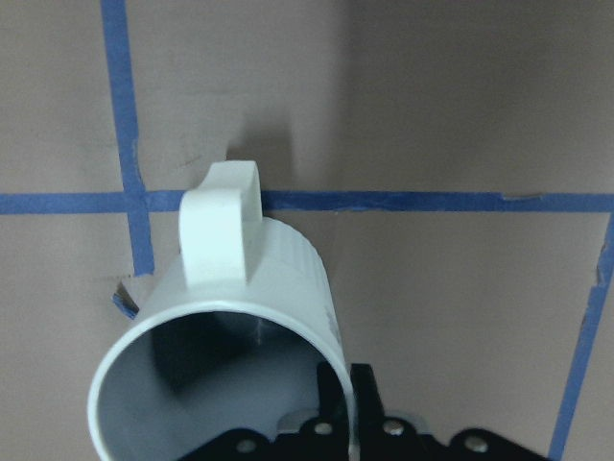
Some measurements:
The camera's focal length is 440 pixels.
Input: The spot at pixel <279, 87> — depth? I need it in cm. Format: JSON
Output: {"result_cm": 19.2}
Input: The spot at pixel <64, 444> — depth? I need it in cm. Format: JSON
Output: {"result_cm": 24.8}
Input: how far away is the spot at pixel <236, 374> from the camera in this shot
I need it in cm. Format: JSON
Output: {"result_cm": 21.5}
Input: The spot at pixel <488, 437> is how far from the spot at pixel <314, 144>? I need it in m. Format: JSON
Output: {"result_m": 0.136}
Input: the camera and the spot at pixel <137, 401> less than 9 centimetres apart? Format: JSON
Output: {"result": false}
